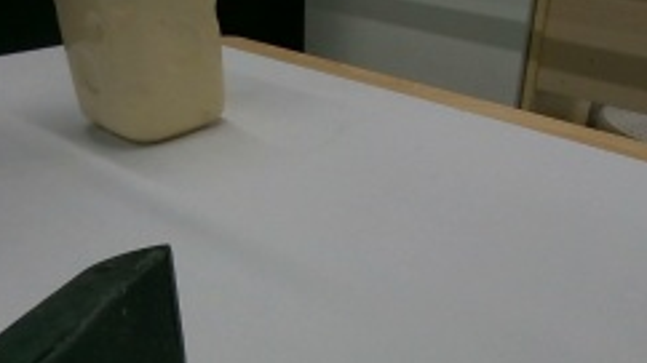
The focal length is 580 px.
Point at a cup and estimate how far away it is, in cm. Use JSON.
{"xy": [143, 41], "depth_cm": 35.8}
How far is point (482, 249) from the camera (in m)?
0.30
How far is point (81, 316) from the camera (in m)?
0.07
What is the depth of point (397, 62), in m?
1.76
